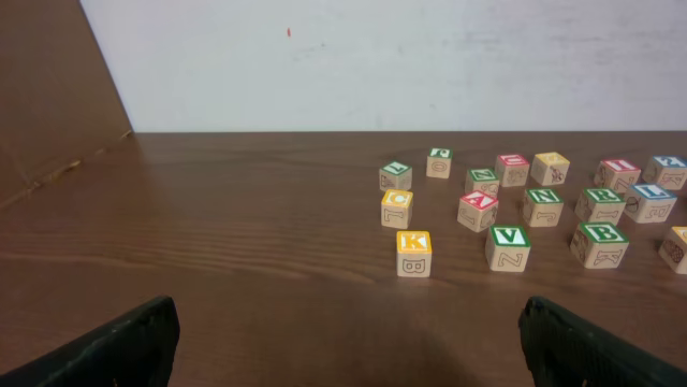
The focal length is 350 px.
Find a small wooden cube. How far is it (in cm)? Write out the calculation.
Position in the image: (599, 243)
Opposite edges: (599, 223), (599, 268)
Span in pixels = 268 - 223 = 45 px
Physical span ~ 4.1 cm
Depth = focal length * physical span / span in pixels = 350 * 4.1 / 45 = 31.9 cm
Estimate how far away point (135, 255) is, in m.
0.372
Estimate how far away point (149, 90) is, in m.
0.644
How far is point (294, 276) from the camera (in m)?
0.331
